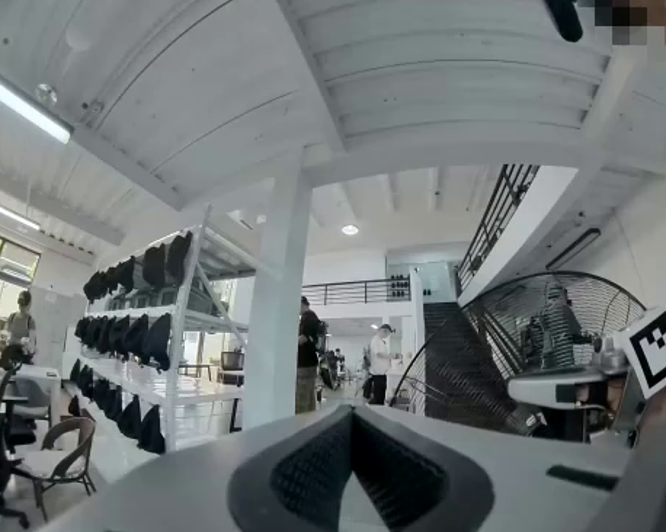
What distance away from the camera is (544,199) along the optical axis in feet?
5.53

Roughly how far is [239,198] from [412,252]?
6.56 m

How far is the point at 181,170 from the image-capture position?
190.9cm

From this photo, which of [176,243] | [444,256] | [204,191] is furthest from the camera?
[444,256]

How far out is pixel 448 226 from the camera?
7.01 m

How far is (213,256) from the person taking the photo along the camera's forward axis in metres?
1.39

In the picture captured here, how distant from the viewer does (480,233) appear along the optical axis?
4.56m

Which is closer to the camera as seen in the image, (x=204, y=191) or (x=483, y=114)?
(x=483, y=114)

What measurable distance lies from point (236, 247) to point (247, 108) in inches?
41.52

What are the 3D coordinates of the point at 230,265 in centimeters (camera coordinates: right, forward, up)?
(-74.3, 153.7, 1.8)

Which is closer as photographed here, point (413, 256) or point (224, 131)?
point (224, 131)

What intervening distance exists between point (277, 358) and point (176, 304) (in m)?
0.59

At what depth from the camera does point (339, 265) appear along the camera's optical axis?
8054mm

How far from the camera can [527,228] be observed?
212.9 centimetres

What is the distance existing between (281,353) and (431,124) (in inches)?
75.70

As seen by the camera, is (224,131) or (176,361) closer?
(176,361)

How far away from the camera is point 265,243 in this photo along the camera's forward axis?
57.60 inches

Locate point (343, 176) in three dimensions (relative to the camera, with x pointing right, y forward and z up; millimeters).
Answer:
(81, 1746, 726)

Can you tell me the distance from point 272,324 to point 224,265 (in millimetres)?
642

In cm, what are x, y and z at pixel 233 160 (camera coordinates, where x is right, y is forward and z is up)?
(-90.8, 188.5, 97.9)

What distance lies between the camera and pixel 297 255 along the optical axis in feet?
4.92

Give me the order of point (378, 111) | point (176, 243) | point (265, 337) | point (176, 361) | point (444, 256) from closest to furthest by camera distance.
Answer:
point (176, 361)
point (176, 243)
point (265, 337)
point (378, 111)
point (444, 256)

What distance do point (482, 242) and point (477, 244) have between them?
359 mm
